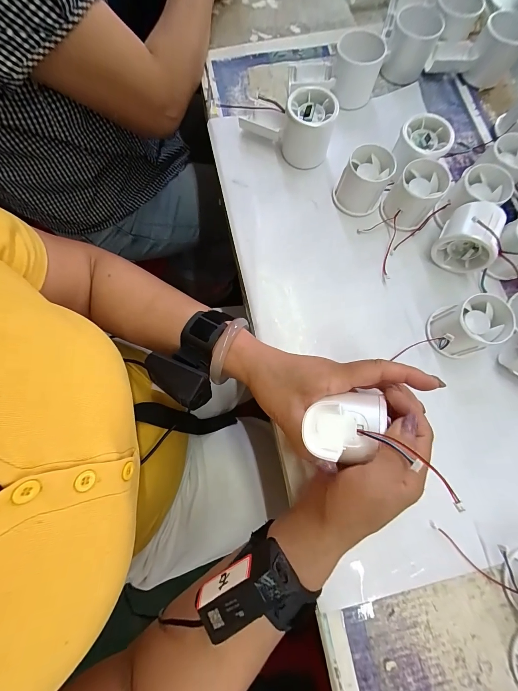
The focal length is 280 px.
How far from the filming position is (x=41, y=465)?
16.6cm

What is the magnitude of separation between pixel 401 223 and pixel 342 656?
43.7 centimetres

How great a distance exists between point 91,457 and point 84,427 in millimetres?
21

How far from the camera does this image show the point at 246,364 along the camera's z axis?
0.807ft

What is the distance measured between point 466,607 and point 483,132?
1.794ft

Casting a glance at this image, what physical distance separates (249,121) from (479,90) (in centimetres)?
34.0

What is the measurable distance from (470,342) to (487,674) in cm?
28.7

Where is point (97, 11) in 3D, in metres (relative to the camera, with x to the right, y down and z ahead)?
(-0.154, -0.319, 0.269)

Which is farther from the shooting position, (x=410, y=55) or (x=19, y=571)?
(x=410, y=55)

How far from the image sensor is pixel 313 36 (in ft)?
1.364

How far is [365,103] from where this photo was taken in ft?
1.285

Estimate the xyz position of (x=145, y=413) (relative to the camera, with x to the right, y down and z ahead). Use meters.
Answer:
(-0.129, 0.077, 0.320)

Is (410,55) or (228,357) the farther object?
(410,55)

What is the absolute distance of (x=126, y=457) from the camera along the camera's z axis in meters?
0.207

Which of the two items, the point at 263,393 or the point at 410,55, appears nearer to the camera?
the point at 263,393

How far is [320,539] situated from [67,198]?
0.581 metres

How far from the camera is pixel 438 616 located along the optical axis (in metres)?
0.251

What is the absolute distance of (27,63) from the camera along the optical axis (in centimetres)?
26.5

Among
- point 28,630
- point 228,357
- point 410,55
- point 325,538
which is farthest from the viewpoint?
point 410,55

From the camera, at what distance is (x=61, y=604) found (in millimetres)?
157

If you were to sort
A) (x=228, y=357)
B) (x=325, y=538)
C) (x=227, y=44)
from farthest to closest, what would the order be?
(x=227, y=44) > (x=228, y=357) > (x=325, y=538)

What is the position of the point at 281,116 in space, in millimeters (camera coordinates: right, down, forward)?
(26, -272, 334)

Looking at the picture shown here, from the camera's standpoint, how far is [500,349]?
306 millimetres
